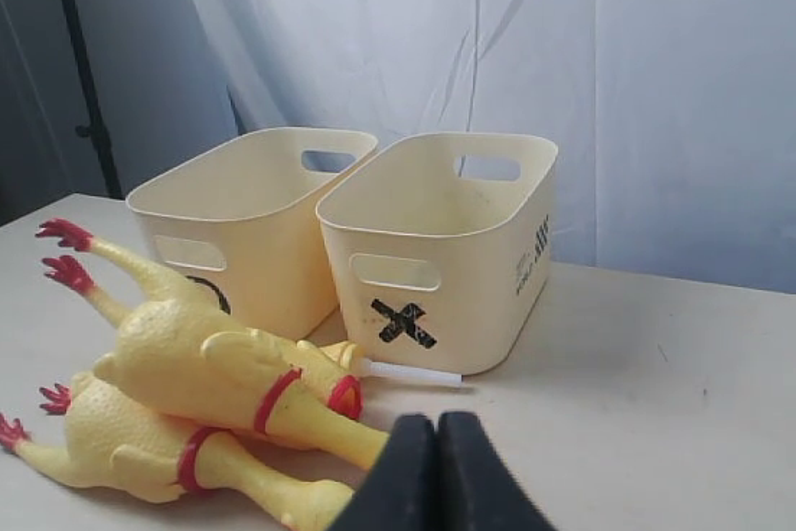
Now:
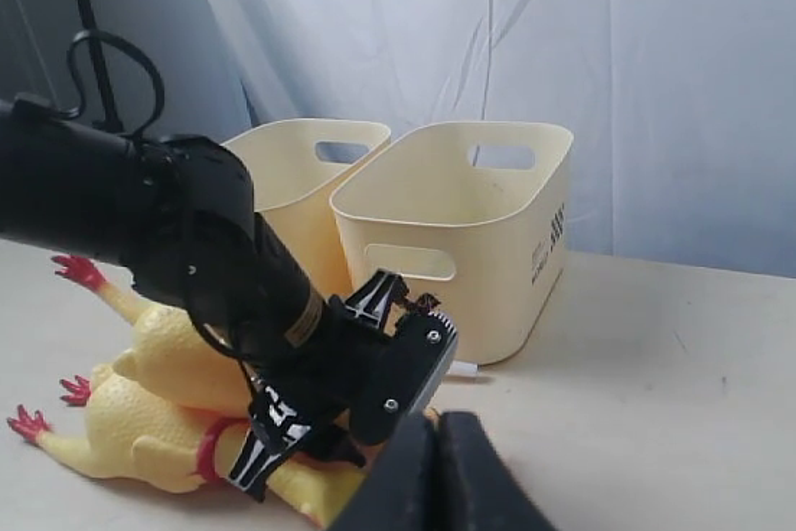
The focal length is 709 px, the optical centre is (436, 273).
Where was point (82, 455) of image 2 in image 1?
[61, 464]
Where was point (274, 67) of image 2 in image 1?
[261, 75]
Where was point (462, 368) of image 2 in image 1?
[446, 379]
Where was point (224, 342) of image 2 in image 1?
moved
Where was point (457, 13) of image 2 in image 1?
[445, 25]
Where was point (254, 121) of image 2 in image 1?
[240, 130]
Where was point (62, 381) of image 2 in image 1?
[42, 389]
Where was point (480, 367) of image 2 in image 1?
[464, 377]
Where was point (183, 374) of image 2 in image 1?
[165, 383]
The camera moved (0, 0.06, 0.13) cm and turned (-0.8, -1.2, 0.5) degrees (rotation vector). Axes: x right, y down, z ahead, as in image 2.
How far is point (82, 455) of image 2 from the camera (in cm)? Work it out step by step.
Match in image 1: (61, 464)
Lens distortion: small
With the camera's turn undone = (61, 464) rotated by (0.8, 1.2, -0.5) degrees = (83, 455)
Parallax in x = 83 - 82 = 1 px, too small to triangulate
Depth: about 54.5 cm
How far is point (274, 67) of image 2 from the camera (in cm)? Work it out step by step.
Match in image 1: (261, 75)
Lens distortion: small
With the camera's turn undone = (261, 75) rotated by (0.8, 1.2, -0.5) degrees = (274, 67)
Parallax in x = 274 - 274 = 0 px, too small to triangulate
Depth: about 111.3 cm
